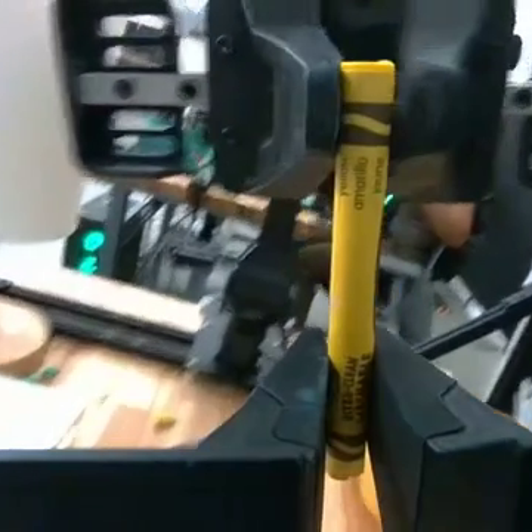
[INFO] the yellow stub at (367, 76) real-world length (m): 0.07
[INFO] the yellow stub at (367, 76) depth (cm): 7
